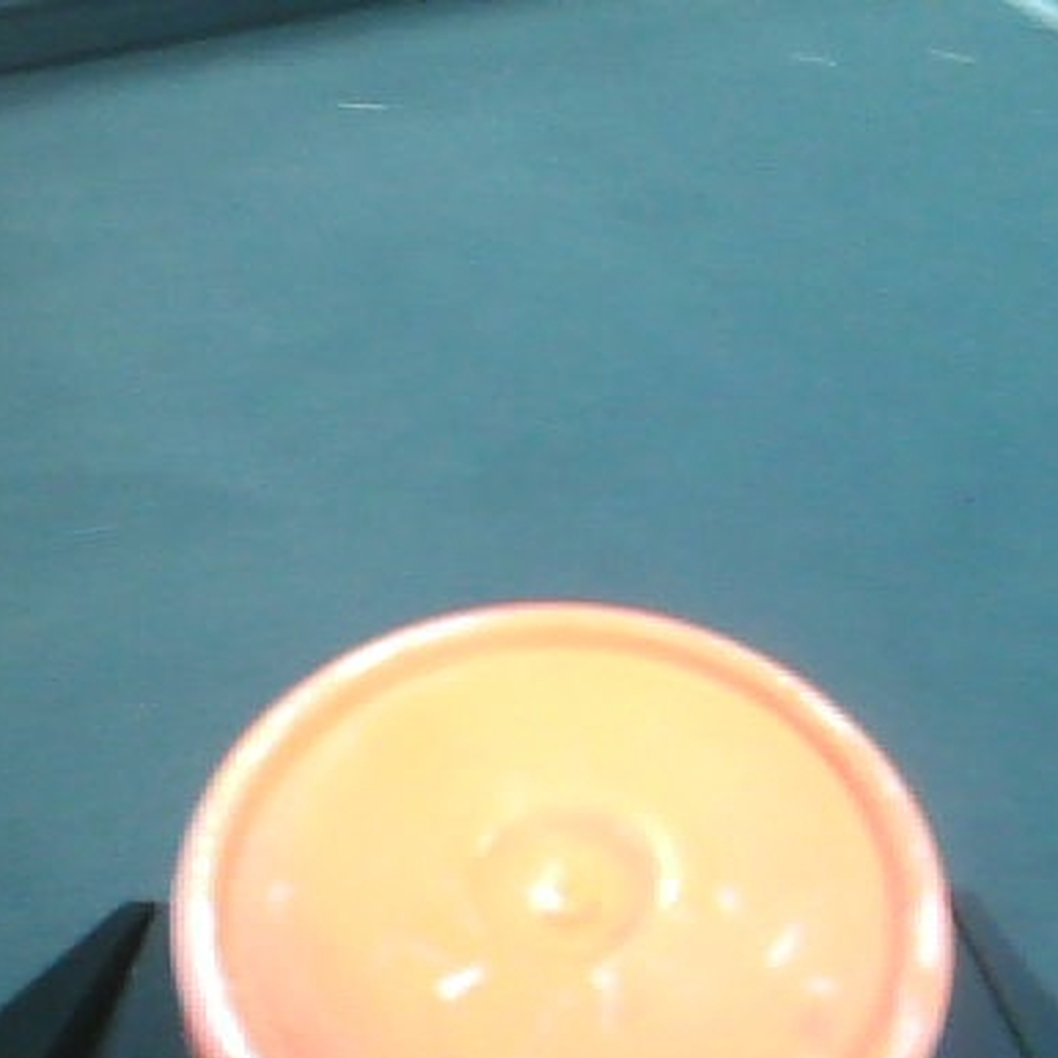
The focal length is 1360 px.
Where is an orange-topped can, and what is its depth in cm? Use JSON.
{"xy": [561, 908], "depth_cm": 8.7}
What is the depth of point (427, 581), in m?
0.574
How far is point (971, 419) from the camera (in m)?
0.664
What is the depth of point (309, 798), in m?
0.092
